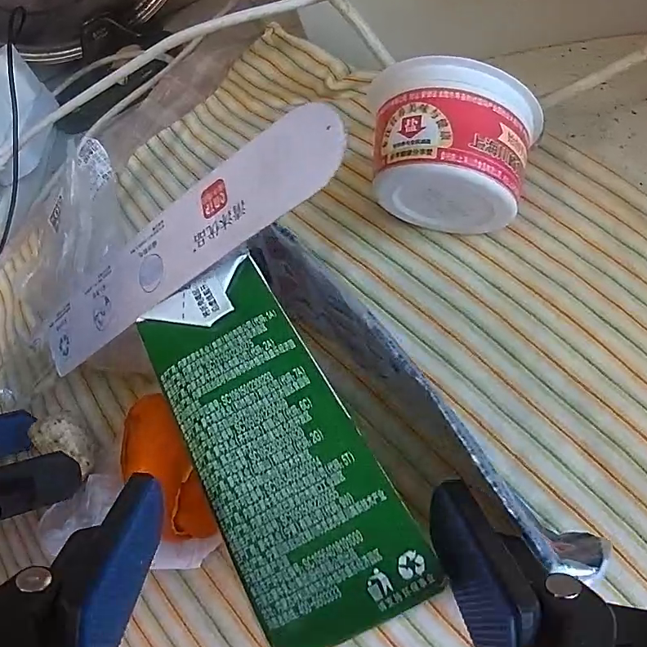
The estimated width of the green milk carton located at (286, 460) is 4 centimeters.
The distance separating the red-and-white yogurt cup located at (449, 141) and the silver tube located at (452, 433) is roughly 9 centimeters.
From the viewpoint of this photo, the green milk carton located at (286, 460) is 11 centimeters away.
